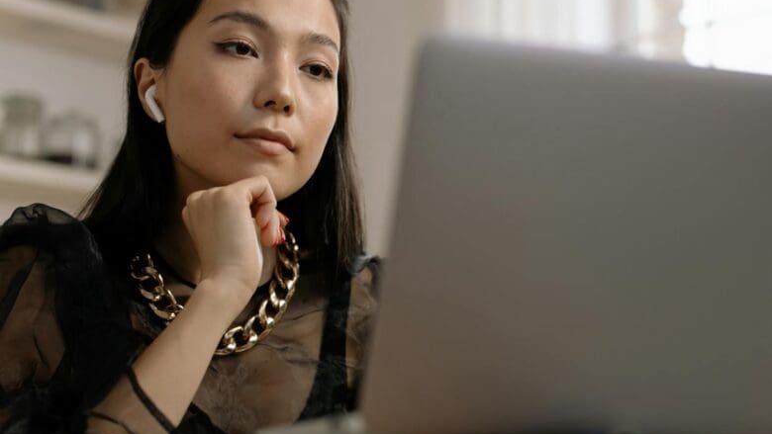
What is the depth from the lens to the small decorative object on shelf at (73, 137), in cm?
339.1
